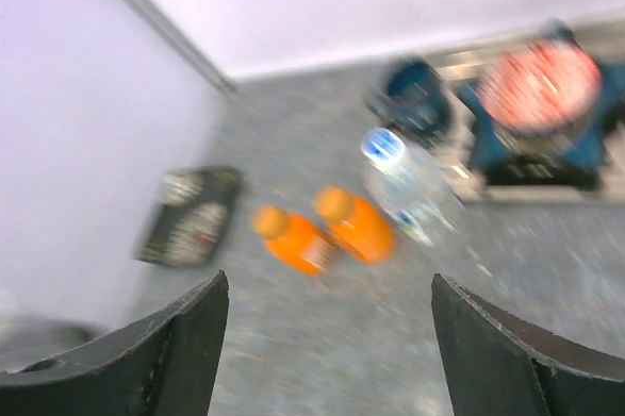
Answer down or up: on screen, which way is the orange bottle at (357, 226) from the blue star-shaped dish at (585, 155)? Down
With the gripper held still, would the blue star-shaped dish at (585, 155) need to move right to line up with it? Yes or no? No
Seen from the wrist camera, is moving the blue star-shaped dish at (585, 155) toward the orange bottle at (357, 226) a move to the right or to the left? Left
